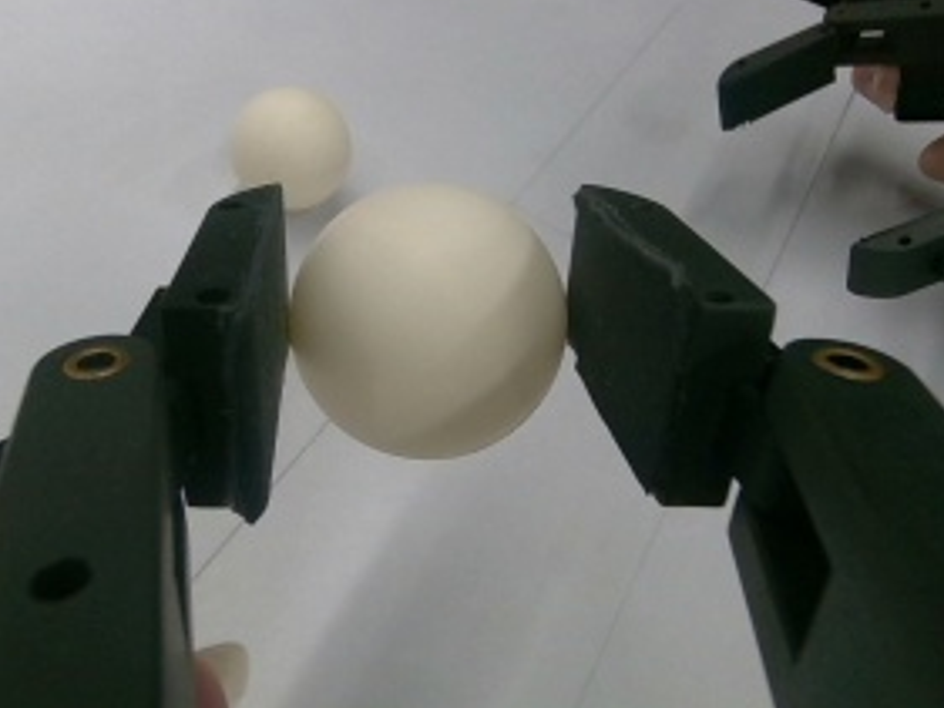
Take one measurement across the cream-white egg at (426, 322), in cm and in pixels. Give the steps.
True size ≈ 4.0 cm
Endpoints: (293, 322), (566, 322)
Size in the image = 566 - 293 = 273 px
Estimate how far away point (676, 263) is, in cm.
8.6
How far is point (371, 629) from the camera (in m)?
0.176
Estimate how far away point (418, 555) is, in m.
0.188
